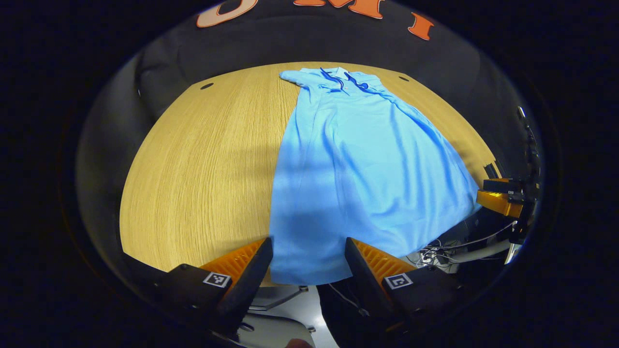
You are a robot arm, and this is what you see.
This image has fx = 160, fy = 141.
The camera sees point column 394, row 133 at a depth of 10 inches.
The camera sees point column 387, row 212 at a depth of 7 inches.
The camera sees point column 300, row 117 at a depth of 10 inches.
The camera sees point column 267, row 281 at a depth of 5 inches.
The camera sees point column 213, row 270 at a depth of 3 inches.
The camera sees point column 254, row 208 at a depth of 7 inches.
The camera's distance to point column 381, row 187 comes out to 8 inches.
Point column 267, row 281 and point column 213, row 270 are 3 inches apart.
